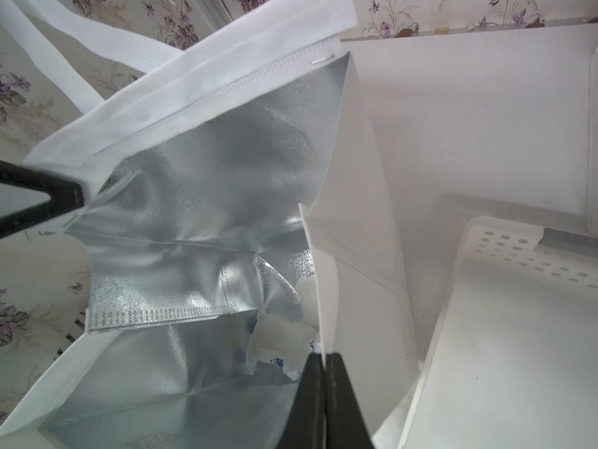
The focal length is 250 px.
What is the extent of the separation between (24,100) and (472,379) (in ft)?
2.50

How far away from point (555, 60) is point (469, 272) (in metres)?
0.34

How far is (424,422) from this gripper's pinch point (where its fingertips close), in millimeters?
270

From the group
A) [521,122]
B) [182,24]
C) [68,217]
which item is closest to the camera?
[68,217]

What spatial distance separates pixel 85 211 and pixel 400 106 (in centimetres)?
45.5

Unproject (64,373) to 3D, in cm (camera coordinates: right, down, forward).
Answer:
(-17.2, 10.3, 20.2)

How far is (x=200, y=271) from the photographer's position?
297 millimetres

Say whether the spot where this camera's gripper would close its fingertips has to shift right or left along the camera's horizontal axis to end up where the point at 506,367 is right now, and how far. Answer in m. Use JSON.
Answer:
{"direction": "right", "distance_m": 0.218}

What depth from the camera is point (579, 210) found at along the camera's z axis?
10.85 inches

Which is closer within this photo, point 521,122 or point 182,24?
point 521,122

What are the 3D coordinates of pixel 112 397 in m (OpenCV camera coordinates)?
(-0.156, 0.136, 0.227)

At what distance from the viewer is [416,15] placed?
0.48 metres

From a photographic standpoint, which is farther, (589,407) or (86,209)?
(589,407)

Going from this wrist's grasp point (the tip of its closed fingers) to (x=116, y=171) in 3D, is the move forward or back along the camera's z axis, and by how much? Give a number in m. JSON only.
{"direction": "forward", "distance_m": 0.085}

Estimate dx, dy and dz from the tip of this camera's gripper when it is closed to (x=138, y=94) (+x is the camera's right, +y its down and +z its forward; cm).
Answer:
(-8.8, -11.0, 3.7)

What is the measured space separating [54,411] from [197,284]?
0.13 metres

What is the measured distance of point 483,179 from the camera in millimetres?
333

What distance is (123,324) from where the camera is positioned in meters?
0.23

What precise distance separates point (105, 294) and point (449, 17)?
665 millimetres

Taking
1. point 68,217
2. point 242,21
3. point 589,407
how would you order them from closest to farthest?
1. point 242,21
2. point 68,217
3. point 589,407

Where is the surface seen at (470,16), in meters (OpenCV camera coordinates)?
(0.324, -0.364, 0.443)

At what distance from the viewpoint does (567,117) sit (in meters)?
0.32

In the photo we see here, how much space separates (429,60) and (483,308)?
41.3 centimetres

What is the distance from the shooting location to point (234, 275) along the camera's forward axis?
336 mm

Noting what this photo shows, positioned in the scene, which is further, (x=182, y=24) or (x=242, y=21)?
(x=182, y=24)

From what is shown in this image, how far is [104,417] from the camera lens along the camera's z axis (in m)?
0.22

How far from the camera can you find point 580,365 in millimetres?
231
